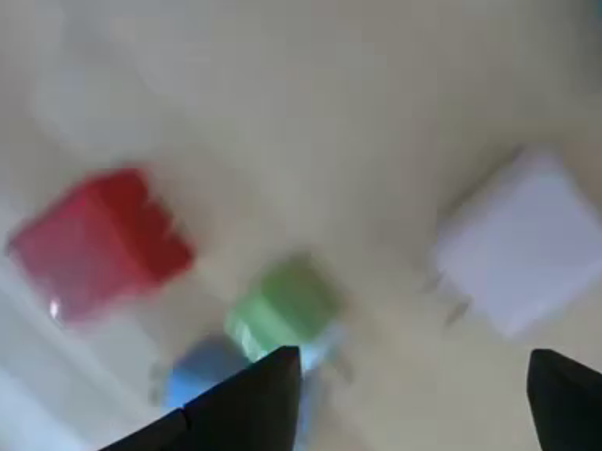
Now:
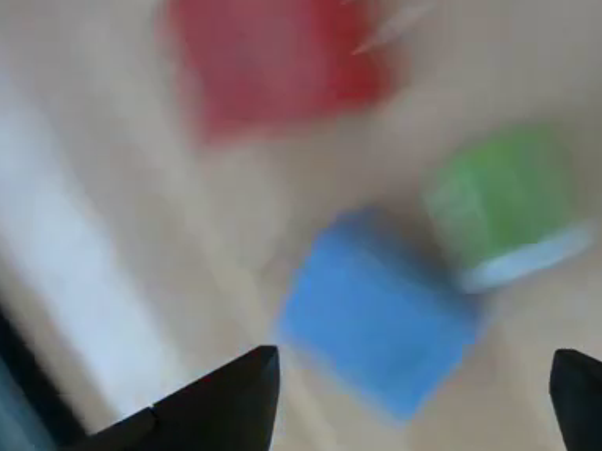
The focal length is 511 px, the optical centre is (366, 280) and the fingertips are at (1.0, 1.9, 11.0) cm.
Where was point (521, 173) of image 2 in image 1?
[293, 293]
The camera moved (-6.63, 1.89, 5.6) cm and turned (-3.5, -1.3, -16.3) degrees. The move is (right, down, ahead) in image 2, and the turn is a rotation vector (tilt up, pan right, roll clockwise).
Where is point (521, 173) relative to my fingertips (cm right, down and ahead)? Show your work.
Match in image 1: (293, 293)
Lens distortion: small
Corrected for the turn = (293, 293) rotated by (3.5, 1.3, 16.3) degrees = (308, 243)
Shift in x = 308 − 521 = -213 px
Pixels from centre = 308 − 366 = -58 px
Depth = (focal length × move right − pixels from centre × move ahead) ÷ shift = (511 × (-6.63) − (-58) × 5.6) ÷ (-213) = (-3387.93 − (-324.8)) ÷ (-213) = -3063.13 ÷ (-213) = 14.4 cm
Right of the camera = (x − centre x) × depth ÷ focal length = (521 − 366) × 14.4 ÷ 511 = 4.4 cm
Down from the camera = (y − centre y) × depth ÷ focal length = (173 − 280) × 14.4 ÷ 511 = -3.0 cm
From the fingertips = (right, down, depth) − fingertips = (4.4, -3.0, 14.4) − (1.0, 1.9, 11.0) = (3.4, -4.9, 3.4) cm
Is that point where the fingertips would close? no
